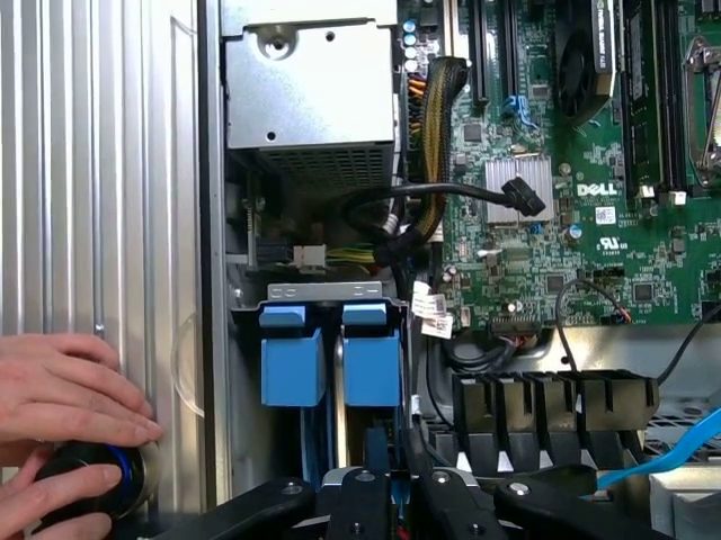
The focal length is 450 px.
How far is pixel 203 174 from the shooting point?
16.3 centimetres

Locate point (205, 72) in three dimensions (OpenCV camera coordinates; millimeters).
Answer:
(-57, -76, 164)

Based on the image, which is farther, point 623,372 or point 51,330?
point 51,330

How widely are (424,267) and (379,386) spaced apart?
0.351 feet

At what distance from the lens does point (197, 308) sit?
0.341 metres

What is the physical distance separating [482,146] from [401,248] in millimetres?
119

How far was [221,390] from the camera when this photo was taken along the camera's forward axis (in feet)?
0.526

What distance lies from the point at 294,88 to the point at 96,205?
259 millimetres

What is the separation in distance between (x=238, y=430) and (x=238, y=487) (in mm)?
23

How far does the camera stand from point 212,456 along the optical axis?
0.522 feet

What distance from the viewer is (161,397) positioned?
13.39 inches

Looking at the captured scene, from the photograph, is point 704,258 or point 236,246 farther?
point 704,258

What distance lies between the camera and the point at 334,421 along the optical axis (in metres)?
0.183

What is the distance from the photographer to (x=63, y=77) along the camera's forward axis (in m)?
0.352

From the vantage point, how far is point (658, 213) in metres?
0.301

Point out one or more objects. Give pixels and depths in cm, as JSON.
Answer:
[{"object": "power supply", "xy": [310, 97], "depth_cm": 16.6}, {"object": "black knob", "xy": [133, 476], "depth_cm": 31.1}, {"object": "metal drive cage", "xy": [327, 295], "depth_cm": 17.2}, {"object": "disk", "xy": [372, 367], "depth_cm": 17.1}]

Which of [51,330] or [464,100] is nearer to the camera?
[464,100]

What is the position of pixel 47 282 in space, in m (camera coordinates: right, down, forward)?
(-0.247, 0.006, 0.348)
